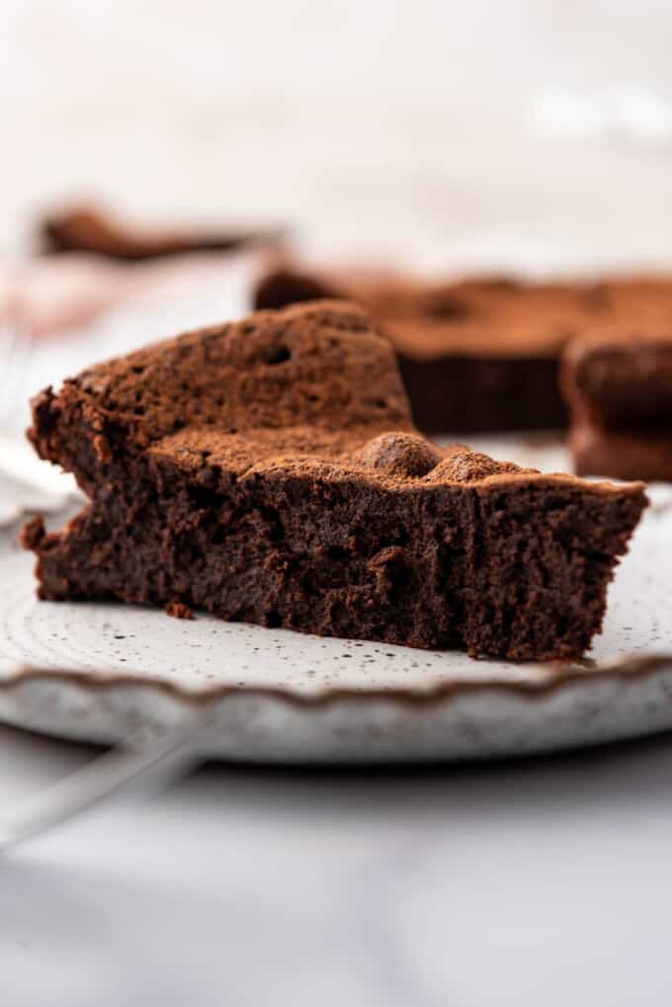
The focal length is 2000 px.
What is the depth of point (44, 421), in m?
0.371
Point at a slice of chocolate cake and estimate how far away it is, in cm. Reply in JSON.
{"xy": [316, 498], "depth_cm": 34.5}
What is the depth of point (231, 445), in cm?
36.5
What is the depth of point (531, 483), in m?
0.320
